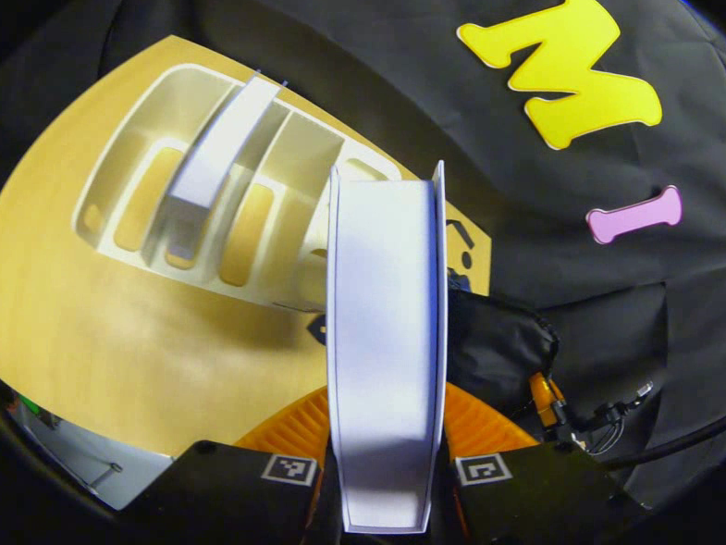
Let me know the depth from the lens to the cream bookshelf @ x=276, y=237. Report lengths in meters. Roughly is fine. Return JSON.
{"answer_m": 0.45}
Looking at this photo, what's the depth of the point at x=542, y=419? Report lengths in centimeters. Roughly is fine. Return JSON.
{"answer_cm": 35}
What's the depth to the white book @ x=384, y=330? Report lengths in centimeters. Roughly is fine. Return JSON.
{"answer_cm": 10}
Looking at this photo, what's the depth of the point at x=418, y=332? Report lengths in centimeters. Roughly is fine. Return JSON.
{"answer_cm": 10}
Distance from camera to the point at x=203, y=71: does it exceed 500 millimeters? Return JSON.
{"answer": false}
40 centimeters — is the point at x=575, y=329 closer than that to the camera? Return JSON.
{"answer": false}
